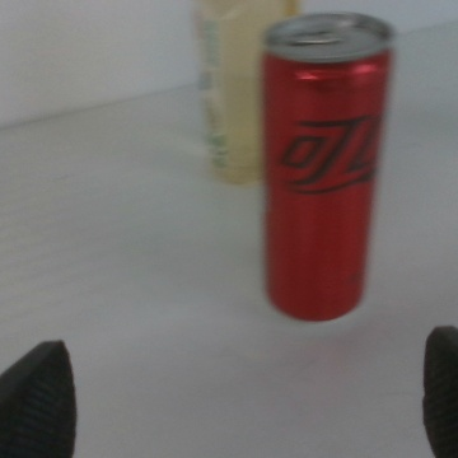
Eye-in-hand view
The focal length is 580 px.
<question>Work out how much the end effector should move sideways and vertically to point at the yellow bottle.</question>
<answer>left: 0.4 centimetres / up: 1.2 centimetres</answer>
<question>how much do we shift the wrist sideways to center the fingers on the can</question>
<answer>right: 3.5 centimetres</answer>
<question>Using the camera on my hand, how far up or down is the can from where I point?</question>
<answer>up: 1.1 centimetres</answer>
